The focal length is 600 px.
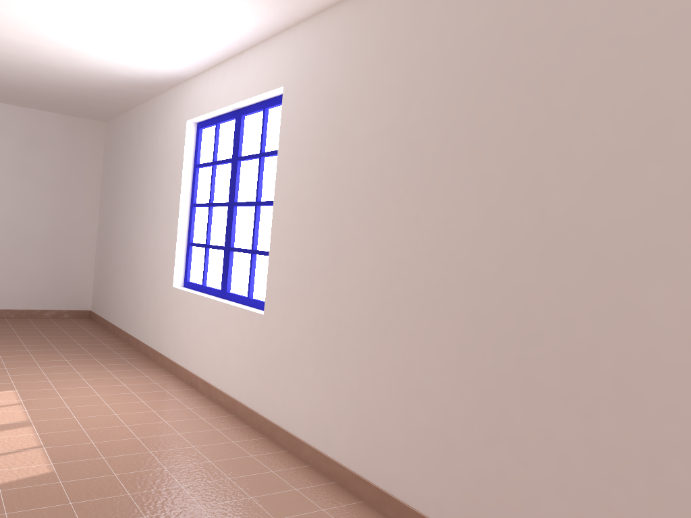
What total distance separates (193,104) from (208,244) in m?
1.20

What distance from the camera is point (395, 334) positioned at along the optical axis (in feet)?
8.85

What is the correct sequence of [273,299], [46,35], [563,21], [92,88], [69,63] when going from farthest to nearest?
[92,88], [69,63], [46,35], [273,299], [563,21]

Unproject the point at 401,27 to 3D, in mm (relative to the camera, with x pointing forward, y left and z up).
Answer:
(2799, -264, 1081)

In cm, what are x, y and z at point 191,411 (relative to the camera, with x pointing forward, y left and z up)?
(397, 102, -101)

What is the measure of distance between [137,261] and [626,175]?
16.9ft

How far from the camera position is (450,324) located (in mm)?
2420

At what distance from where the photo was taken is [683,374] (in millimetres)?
1671

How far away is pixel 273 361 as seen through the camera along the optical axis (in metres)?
3.61

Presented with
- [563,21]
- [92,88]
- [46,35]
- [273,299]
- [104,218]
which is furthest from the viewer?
[104,218]

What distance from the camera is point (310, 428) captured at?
3.23m

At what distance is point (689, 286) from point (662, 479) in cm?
55

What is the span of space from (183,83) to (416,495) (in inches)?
162

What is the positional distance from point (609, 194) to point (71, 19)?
141 inches

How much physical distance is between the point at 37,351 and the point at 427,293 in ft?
14.1

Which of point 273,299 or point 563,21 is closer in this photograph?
point 563,21

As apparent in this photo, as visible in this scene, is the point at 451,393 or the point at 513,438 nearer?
the point at 513,438

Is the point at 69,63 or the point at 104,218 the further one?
the point at 104,218

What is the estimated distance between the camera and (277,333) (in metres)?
3.59

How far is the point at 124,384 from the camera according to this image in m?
4.52

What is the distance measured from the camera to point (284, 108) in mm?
3699

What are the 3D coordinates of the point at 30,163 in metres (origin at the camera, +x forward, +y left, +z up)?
(7.13, 3.75, 1.14)

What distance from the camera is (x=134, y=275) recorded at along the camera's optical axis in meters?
6.13
